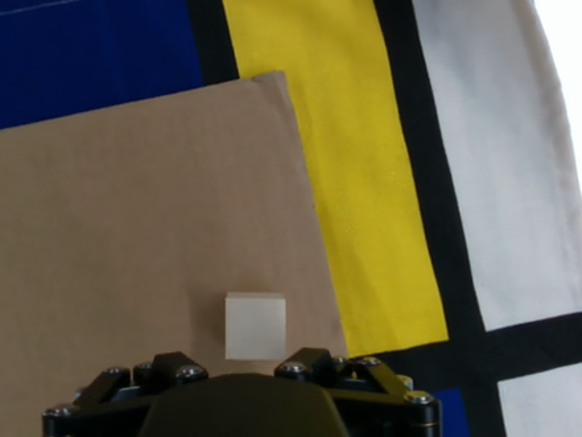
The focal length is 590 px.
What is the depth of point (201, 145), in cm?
32.9
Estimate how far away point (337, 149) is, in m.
0.332
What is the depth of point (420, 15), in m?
0.334
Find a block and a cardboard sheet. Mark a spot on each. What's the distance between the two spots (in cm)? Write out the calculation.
Block: pixel (256, 310), depth ~ 30.0 cm
Cardboard sheet: pixel (38, 247), depth ~ 32.7 cm
Gap in the image plane ~ 12.3 cm
Depth gap = 32.7 - 30.0 = 2.7 cm
Total distance = sqrt(gap in the image plane**2 + depth gap**2) = sqrt(12.3**2 + 2.7**2) = 12.6 cm
